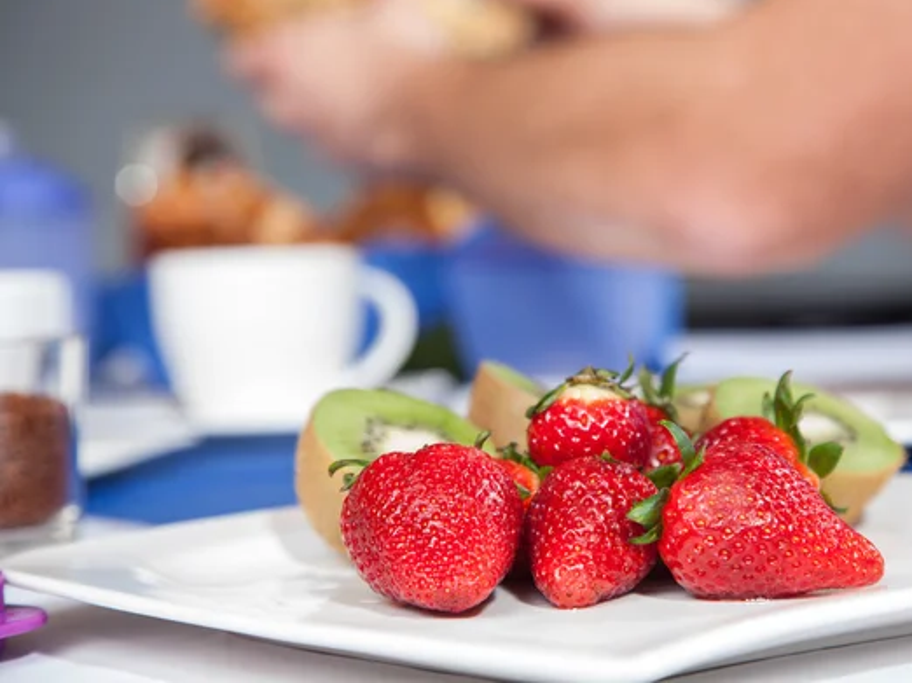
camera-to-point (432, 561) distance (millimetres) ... 470
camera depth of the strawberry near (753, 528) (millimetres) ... 472
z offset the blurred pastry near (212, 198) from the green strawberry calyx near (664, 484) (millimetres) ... 630
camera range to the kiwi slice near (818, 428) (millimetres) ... 564
